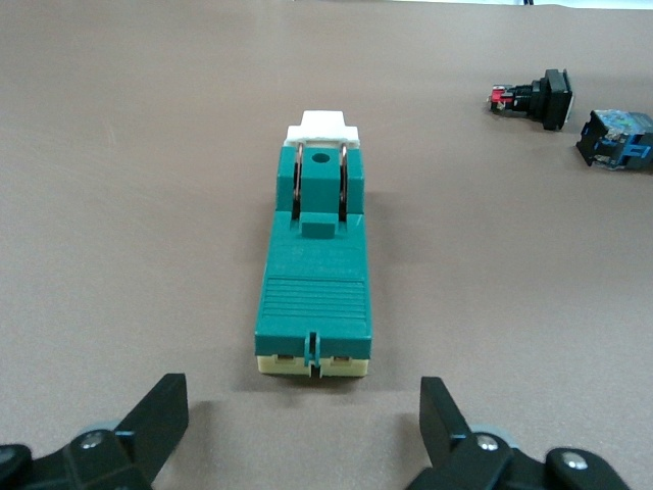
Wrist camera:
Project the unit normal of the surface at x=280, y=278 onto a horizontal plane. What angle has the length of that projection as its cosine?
~87 deg.

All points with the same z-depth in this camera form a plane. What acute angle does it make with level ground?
~46 deg.

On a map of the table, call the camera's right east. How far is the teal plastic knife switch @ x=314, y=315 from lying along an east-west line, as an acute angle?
~89 deg.

